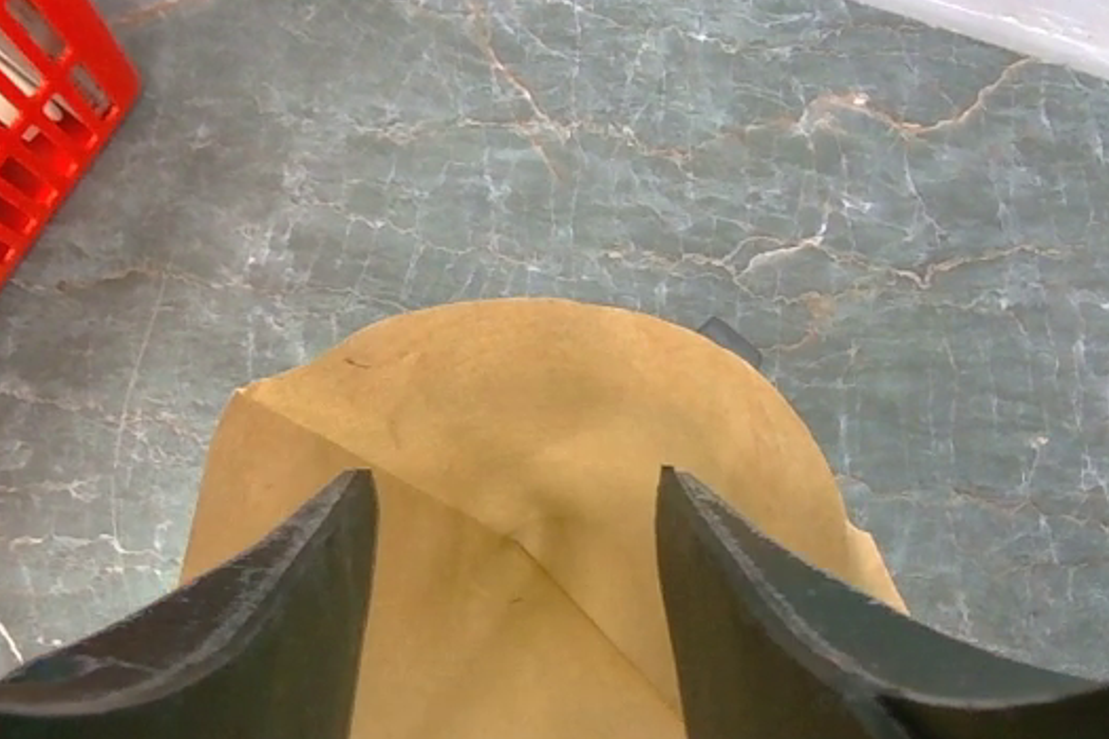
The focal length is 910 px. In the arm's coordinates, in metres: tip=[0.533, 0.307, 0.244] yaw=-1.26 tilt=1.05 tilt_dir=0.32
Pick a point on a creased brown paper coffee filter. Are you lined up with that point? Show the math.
Creased brown paper coffee filter: pixel (514, 408)
Spot straight below the gripper: (514, 491)
Error right in the picture ≈ 0.000 m
Error up in the picture ≈ 0.012 m
Picture right, in the arm's axes = (cos(yaw), sin(yaw)) = (cos(-1.26), sin(-1.26)) = (0.306, -0.952)
Picture up, in the arm's axes = (-sin(yaw), cos(yaw)) = (0.952, 0.306)
Move = error right × picture right + error up × picture up = 0.000 × (0.306, -0.952) + 0.012 × (0.952, 0.306) = (0.011, 0.004) m
Goal = tip + move = (0.533, 0.307) + (0.011, 0.004) = (0.544, 0.311) m
Distance to move = √(0.011² + 0.004²) = 0.012 m
Lined up (within 0.02 m)? 0.012 < 0.02, so yes
